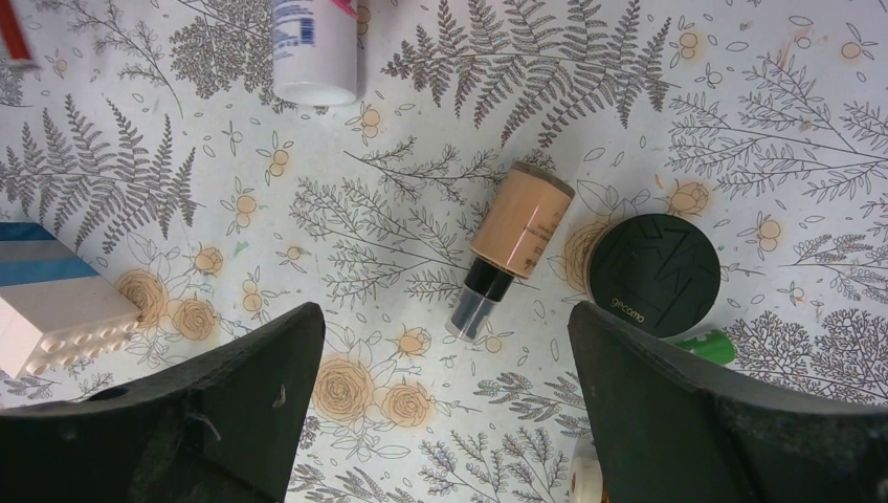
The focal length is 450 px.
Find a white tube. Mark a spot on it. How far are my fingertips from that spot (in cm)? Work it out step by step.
Where the fingertips would meet: pixel (445, 312), depth ~ 14.9 cm
White tube: pixel (312, 25), depth ~ 22.9 cm
Forward = object depth - fingertip depth = 22.9 - 14.9 = 8.0 cm
Right of the fingertips ~ -6.8 cm
Down from the fingertips ~ -13.6 cm
Straight-line distance = sqrt(forward**2 + right**2 + down**2) = sqrt(8.0**2 + (-6.8)**2 + (-13.6)**2) = 17.2 cm
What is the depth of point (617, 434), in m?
0.108
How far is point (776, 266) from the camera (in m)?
0.239
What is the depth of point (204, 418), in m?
0.077
